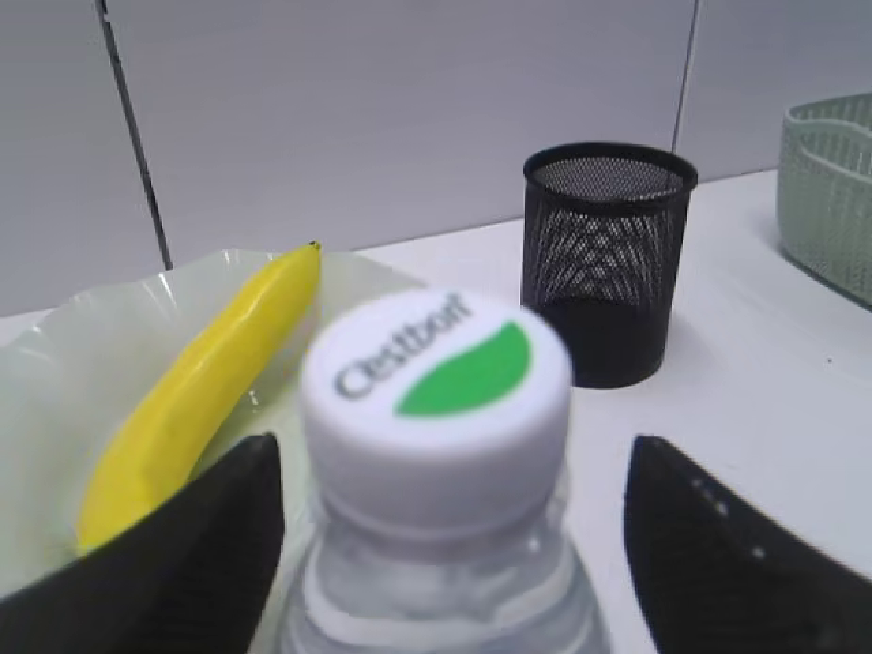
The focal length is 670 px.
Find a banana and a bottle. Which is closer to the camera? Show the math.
Banana: at (150, 459), depth ≈ 25.7 cm
Bottle: at (433, 391), depth ≈ 7.5 cm
Comparison: 7.5 < 25.7
Answer: bottle
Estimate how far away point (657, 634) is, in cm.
10.4
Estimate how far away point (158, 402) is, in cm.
27.9
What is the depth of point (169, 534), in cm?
8.4
